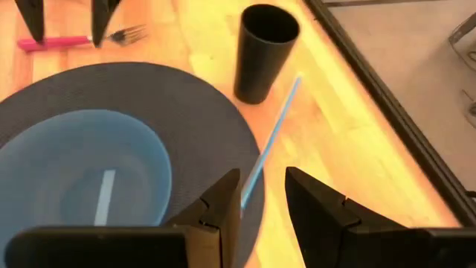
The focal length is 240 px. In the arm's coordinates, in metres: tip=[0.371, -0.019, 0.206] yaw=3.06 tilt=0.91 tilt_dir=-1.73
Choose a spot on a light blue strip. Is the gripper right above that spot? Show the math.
Light blue strip: pixel (248, 186)
Spot straight below the gripper: (228, 241)
Error right in the picture ≈ 0.025 m
Error up in the picture ≈ 0.067 m
Picture right, in the arm's axes = (cos(yaw), sin(yaw)) = (cos(3.06), sin(3.06)) = (-0.997, 0.082)
Picture up, in the arm's axes = (-sin(yaw), cos(yaw)) = (-0.082, -0.997)
Move = error right × picture right + error up × picture up = 0.025 × (-0.997, 0.082) + 0.067 × (-0.082, -0.997) = (-0.030, -0.065) m
Goal = tip + move = (0.371, -0.019) + (-0.030, -0.065) = (0.341, -0.084) m
Length of the move = √((-0.030)² + (-0.065)²) = 0.072 m
Lined up (within 0.02 m)? 0.072 ≥ 0.02, so no
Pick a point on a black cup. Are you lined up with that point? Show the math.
Black cup: pixel (270, 26)
Spot straight below the gripper: (228, 241)
Error right in the picture ≈ 0.041 m
Error up in the picture ≈ 0.257 m
Picture right, in the arm's axes = (cos(yaw), sin(yaw)) = (cos(3.06), sin(3.06)) = (-0.997, 0.082)
Picture up, in the arm's axes = (-sin(yaw), cos(yaw)) = (-0.082, -0.997)
Move = error right × picture right + error up × picture up = 0.041 × (-0.997, 0.082) + 0.257 × (-0.082, -0.997) = (-0.062, -0.253) m
Goal = tip + move = (0.371, -0.019) + (-0.062, -0.253) = (0.309, -0.272) m
Length of the move = √((-0.062)² + (-0.253)²) = 0.260 m
Lined up (within 0.02 m)? 0.260 ≥ 0.02, so no
